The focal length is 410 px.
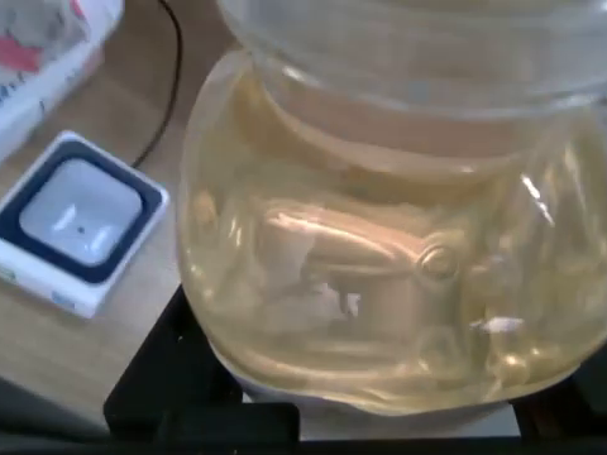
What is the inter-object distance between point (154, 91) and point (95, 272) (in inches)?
8.63

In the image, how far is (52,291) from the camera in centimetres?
32.0

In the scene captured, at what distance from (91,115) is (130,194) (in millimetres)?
115

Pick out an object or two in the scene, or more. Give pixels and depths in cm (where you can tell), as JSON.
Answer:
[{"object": "bottle", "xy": [429, 253]}, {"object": "scanner", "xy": [68, 221], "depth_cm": 33.0}]

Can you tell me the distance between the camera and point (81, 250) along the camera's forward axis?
1.087 ft

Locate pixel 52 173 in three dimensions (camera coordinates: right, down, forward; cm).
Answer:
(-19.6, -4.2, 33.0)

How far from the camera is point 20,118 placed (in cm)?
30.2

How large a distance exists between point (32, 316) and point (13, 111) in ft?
0.546

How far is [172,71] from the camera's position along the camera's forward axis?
0.469 meters

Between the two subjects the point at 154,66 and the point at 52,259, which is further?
the point at 154,66

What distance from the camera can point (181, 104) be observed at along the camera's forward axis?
0.464m

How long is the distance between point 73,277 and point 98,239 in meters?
0.034

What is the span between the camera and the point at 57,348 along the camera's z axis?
0.357 m

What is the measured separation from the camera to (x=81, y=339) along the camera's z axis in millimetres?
367

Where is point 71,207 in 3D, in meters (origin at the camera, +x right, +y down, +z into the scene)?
(-0.182, -0.016, 0.332)

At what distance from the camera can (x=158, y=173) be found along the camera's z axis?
43.0 centimetres
